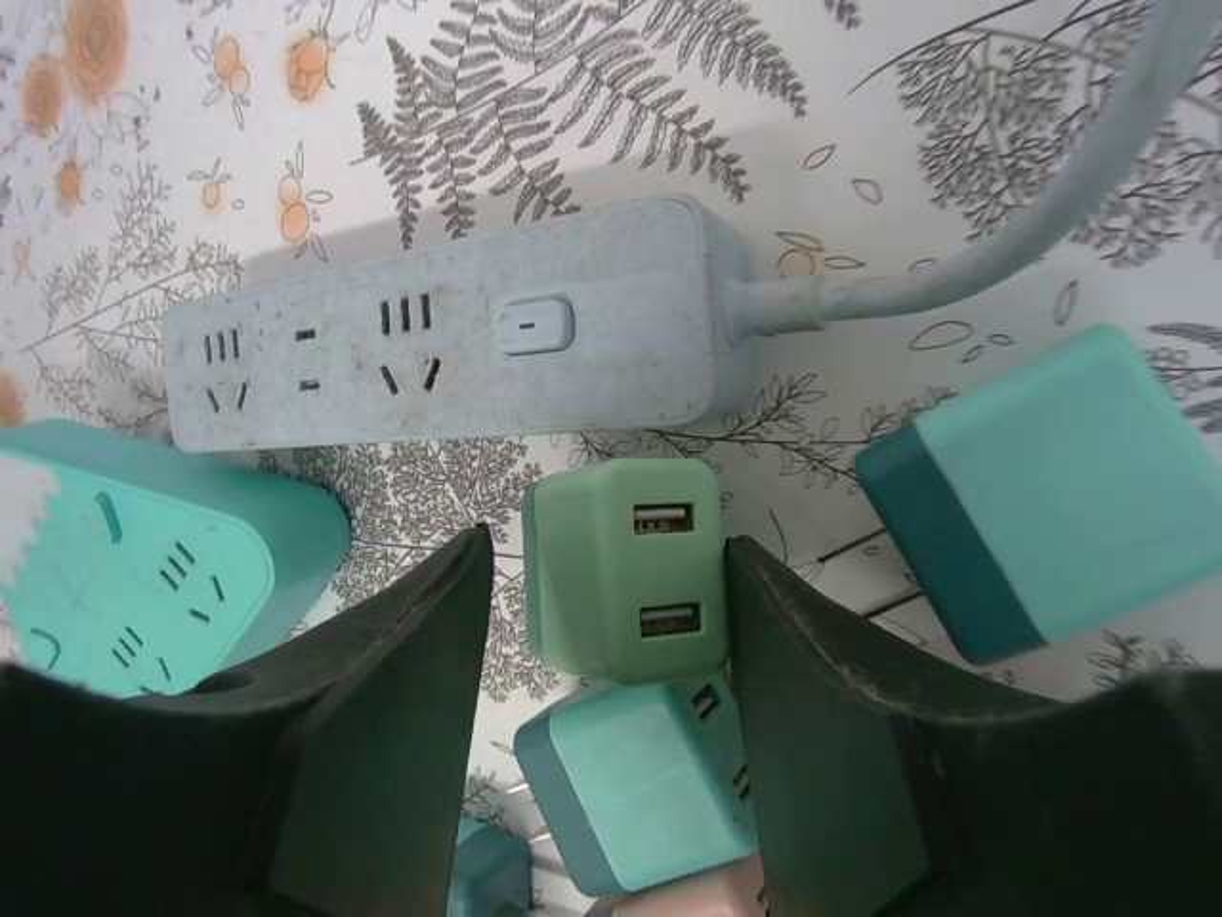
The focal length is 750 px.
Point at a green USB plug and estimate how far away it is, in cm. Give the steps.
Position in the image: (627, 574)
Endpoints: (622, 459), (627, 682)
Size in the image = sqrt((627 - 622)^2 + (682 - 459)^2) = 223 px
Physical size ≈ 3.9 cm
Distance from the camera = focal length * physical size / size in the image = 750 * 3.9 / 223 = 13.1 cm
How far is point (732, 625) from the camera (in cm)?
13.7
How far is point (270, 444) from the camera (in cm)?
20.0
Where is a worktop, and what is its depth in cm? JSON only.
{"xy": [573, 77], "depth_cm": 17.6}
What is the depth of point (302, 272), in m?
0.228
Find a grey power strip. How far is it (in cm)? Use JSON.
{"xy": [440, 344], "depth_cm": 16.7}
